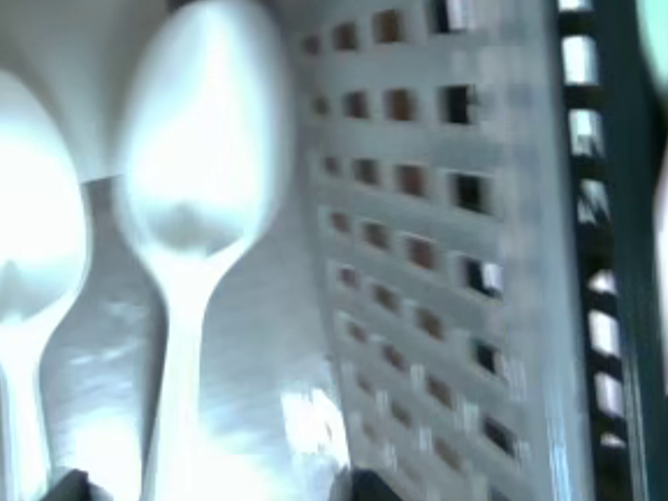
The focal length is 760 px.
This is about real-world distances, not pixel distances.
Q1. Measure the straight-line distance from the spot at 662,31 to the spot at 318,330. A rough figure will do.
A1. The distance is about 11 cm.

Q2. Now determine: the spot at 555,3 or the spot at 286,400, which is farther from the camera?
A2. The spot at 286,400 is further away.

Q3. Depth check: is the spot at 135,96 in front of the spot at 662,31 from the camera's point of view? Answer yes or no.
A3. yes

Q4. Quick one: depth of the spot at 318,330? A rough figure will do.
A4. Approximately 20 cm.

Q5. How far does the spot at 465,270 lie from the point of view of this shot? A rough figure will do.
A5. Maybe 13 cm.

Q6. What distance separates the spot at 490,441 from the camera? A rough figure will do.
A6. The depth is 13 cm.

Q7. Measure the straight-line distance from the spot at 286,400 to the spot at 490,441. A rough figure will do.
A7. I'd say 8 cm.

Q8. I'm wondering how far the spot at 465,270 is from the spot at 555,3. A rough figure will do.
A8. roughly 4 cm

